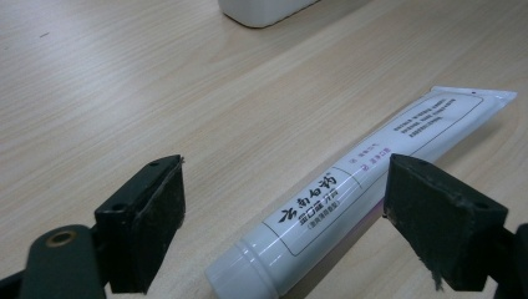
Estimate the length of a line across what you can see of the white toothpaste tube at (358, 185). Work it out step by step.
Real size ≈ 2.8 cm
Edges: (337, 161), (375, 205)
Size in the image = √((375 − 337)² + (205 − 161)²) = 58 px
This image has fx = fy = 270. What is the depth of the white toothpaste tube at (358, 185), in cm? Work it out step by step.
Depth = focal length × real size ÷ size in the image = 270 × 2.8 ÷ 58 = 13.0 cm
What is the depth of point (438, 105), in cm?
16.1
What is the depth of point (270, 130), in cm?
17.9
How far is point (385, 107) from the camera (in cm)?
18.9
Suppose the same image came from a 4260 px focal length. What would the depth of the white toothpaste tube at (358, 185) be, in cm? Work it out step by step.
Depth = focal length × real size ÷ size in the image = 4260 × 2.8 ÷ 58 = 205.7 cm
